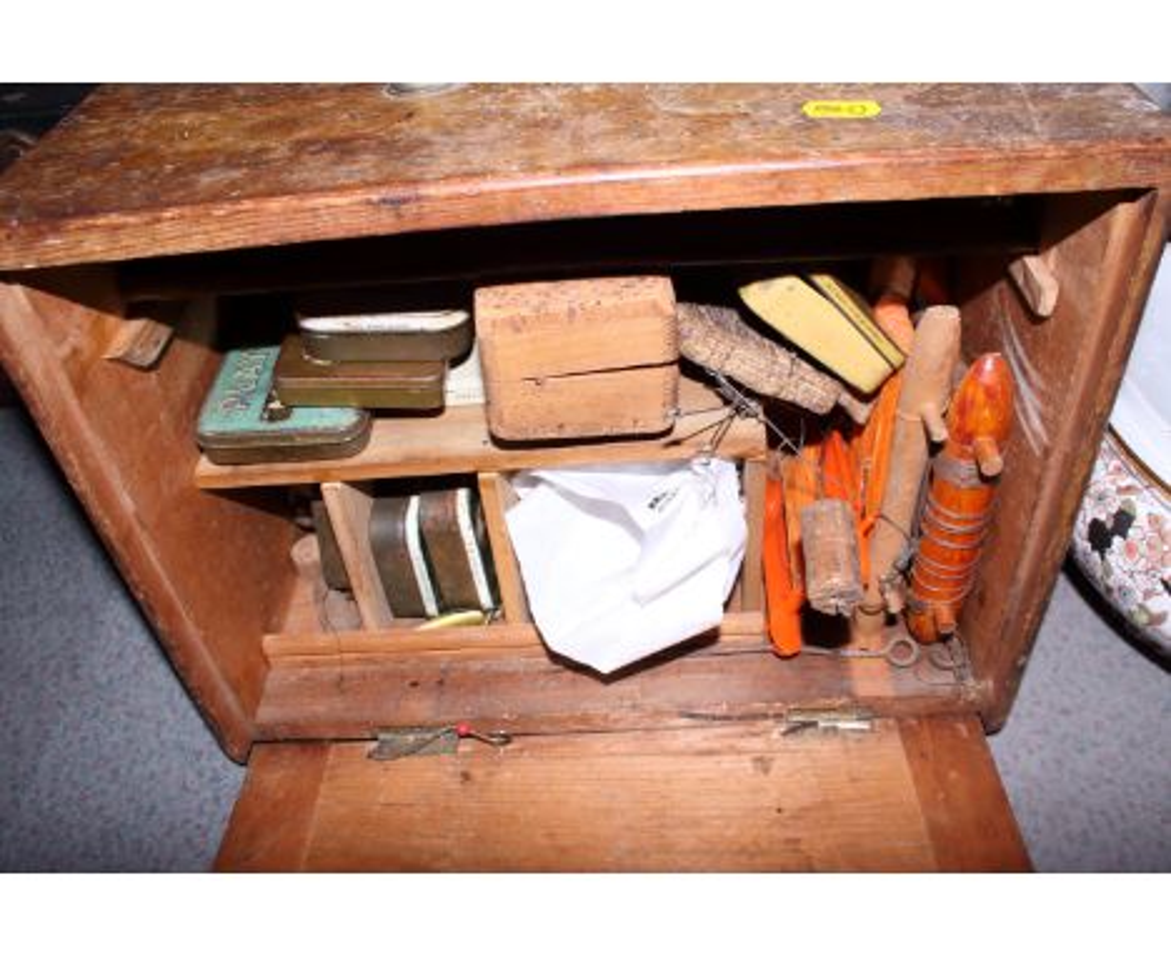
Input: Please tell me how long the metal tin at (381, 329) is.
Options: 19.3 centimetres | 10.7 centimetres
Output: 10.7 centimetres
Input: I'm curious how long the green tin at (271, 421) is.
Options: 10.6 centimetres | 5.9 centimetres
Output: 10.6 centimetres
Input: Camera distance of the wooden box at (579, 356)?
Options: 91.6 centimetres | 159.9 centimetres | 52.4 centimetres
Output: 91.6 centimetres
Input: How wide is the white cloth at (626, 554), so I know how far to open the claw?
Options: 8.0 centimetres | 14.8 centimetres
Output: 14.8 centimetres
